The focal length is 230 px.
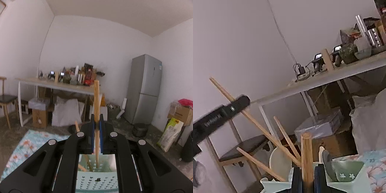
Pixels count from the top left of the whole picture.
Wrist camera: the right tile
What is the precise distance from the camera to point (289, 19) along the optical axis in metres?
2.75

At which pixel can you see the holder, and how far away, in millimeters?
(272, 183), 350 millimeters

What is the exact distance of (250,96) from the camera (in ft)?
7.56

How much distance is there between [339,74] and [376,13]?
1297mm

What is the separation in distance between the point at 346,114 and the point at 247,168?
3.347 feet

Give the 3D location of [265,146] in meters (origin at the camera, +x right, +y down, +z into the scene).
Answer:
(-0.196, 0.408, 1.827)

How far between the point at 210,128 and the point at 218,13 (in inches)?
93.30

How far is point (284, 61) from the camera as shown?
110.28 inches

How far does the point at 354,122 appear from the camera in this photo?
1.53 meters

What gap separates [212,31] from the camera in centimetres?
218.0

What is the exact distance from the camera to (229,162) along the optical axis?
1.62 metres

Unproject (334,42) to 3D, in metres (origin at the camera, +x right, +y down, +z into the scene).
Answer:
(0.485, -0.607, 2.439)

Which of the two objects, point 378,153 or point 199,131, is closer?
point 199,131

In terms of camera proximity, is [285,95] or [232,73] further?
[232,73]

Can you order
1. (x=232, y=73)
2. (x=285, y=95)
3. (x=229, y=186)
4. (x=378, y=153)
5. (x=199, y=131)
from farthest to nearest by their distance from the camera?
1. (x=232, y=73)
2. (x=229, y=186)
3. (x=285, y=95)
4. (x=378, y=153)
5. (x=199, y=131)

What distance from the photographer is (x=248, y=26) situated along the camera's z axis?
254.1 cm

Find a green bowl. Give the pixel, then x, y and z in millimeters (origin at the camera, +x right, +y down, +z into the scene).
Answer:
(346, 172), at (88, 116, 329)

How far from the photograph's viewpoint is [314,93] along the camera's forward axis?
212.9 centimetres

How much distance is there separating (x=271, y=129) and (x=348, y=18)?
1452mm
